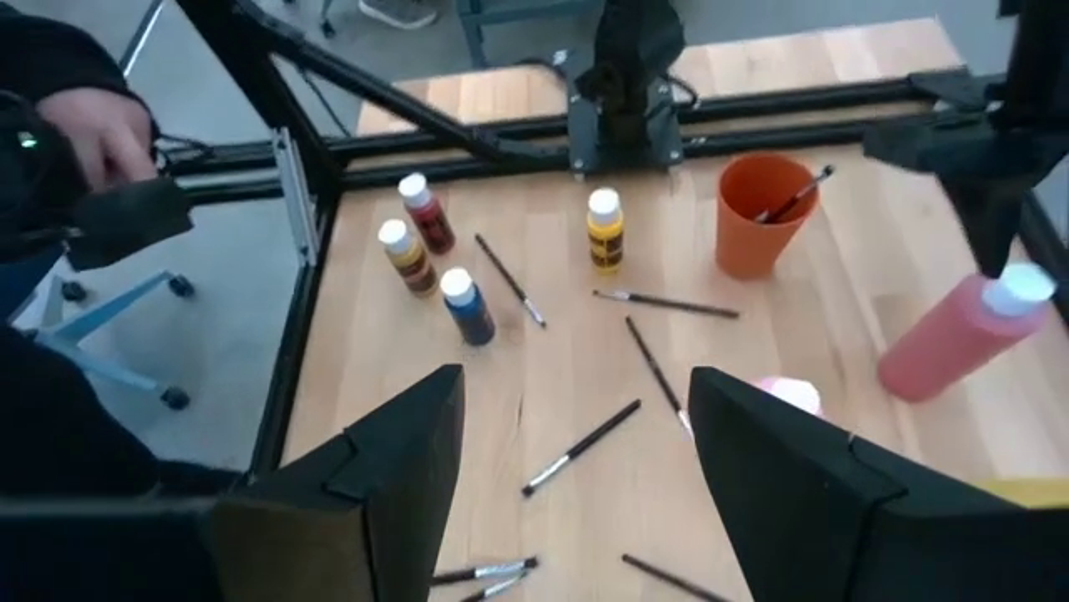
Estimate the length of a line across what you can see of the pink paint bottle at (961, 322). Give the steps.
Real span ≈ 5.3 cm
Edges: (945, 297), (986, 361)
Apparent span = √((986 − 945)² + (361 − 297)²) = 76 px
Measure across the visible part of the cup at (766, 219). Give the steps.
Real span ≈ 11.4 cm
Edges: (763, 276), (770, 154)
Apparent span = √((770 − 763)² + (276 − 154)²) = 122 px
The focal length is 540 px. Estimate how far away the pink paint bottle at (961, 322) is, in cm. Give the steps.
Distance from the camera = focal length × real span / apparent span = 540 × 5.3 / 76 = 37.7 cm
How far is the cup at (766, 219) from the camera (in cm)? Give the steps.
Distance from the camera = focal length × real span / apparent span = 540 × 11.4 / 122 = 50.5 cm
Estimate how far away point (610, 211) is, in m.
0.49
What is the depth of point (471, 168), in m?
0.64
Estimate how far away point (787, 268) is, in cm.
53.5
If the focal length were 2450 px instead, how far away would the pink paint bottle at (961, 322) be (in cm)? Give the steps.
Distance from the camera = focal length × real span / apparent span = 2450 × 5.3 / 76 = 170.9 cm
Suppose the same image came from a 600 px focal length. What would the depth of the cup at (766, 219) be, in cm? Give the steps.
Distance from the camera = focal length × real span / apparent span = 600 × 11.4 / 122 = 56.1 cm
